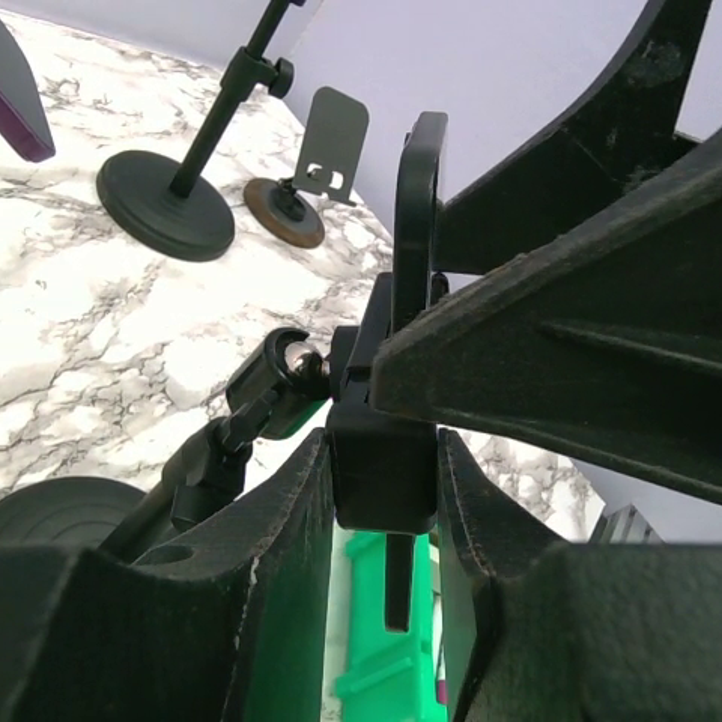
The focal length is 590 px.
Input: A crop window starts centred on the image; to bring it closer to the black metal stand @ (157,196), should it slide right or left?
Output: Left.
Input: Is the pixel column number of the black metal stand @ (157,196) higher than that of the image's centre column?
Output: No.
